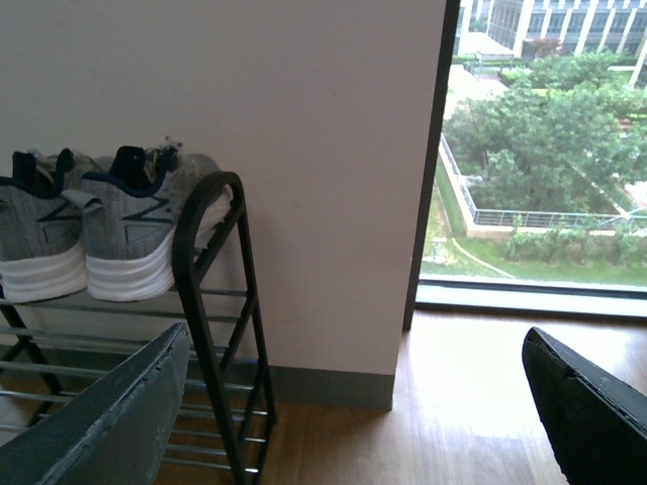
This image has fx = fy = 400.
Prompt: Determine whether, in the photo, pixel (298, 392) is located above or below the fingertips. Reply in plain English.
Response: Pixel (298, 392) appears below the fingertips in the photo.

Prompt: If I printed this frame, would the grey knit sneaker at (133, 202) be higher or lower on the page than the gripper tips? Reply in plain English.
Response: In the frame, the grey knit sneaker at (133, 202) appears higher than the gripper tips.

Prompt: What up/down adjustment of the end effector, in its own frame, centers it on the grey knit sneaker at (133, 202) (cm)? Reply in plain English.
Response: The gripper should go 7.3 centimeters down.

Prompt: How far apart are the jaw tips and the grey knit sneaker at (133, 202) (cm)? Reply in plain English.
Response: 31.3 centimeters in a straight line.

